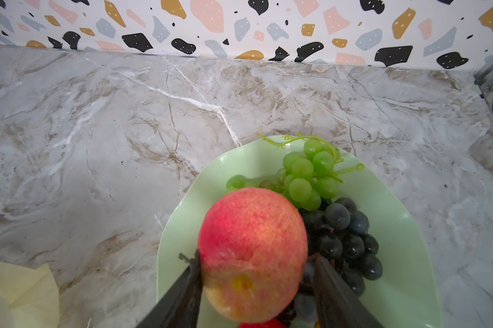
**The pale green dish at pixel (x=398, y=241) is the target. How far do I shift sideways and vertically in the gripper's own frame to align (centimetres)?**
12.3 cm to the right / 4.3 cm down.

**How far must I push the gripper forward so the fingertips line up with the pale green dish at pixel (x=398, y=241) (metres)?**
0.056 m.

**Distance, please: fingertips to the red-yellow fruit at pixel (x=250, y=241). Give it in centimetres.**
2.1 cm.

